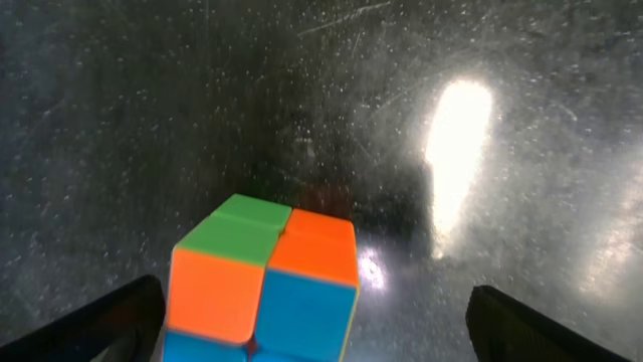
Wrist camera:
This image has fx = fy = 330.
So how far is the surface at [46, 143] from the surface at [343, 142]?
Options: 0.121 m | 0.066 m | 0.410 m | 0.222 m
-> 0.121 m
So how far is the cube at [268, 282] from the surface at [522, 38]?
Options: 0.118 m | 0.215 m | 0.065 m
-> 0.118 m
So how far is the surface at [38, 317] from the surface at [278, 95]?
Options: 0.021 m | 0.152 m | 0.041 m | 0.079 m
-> 0.152 m
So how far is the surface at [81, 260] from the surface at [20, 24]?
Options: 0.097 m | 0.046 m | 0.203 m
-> 0.097 m
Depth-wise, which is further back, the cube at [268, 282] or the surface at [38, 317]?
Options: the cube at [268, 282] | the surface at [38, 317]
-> the surface at [38, 317]
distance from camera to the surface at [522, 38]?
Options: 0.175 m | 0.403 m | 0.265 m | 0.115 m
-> 0.115 m
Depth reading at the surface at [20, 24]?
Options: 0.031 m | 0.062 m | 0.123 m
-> 0.123 m
